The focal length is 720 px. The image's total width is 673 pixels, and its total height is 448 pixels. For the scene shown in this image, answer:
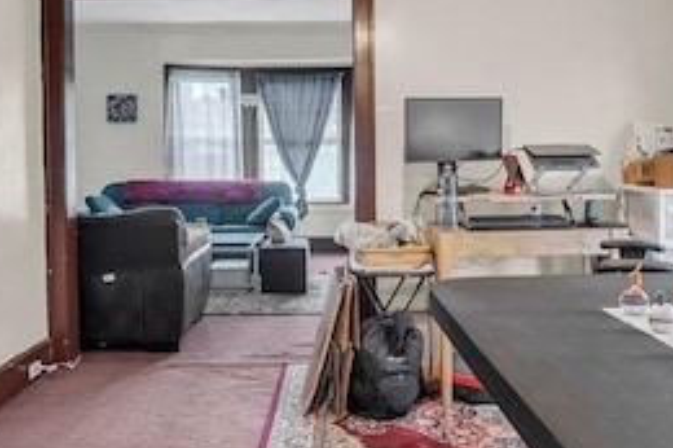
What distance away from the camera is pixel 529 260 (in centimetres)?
402

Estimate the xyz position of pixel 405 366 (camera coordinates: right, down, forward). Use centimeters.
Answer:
(30, 59, 311)

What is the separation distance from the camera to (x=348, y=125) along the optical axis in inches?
323

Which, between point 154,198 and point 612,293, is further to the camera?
point 154,198

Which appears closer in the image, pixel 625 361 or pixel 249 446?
pixel 625 361

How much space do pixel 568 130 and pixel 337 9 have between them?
3.76 m

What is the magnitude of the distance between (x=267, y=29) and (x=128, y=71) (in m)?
1.61

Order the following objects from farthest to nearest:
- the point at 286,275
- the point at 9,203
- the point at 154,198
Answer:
the point at 154,198
the point at 286,275
the point at 9,203

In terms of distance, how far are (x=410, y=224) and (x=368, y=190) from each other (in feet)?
1.43

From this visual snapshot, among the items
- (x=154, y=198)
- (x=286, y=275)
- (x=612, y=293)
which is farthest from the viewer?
(x=154, y=198)

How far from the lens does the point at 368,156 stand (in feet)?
12.6

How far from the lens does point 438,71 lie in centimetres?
381

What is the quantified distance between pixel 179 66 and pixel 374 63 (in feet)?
15.4

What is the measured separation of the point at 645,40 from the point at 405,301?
1972 millimetres

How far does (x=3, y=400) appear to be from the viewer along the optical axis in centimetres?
346

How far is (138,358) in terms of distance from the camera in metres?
4.10

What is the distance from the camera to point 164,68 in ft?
25.9

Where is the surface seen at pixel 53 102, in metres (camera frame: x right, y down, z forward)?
(-1.53, -0.67, 3.87)

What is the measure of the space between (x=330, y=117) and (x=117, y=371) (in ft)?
15.9

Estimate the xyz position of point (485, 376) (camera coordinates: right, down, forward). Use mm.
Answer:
(261, 261, 1274)

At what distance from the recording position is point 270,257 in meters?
5.84

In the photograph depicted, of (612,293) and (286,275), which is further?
(286,275)

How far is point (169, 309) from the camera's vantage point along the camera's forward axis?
4.16 m
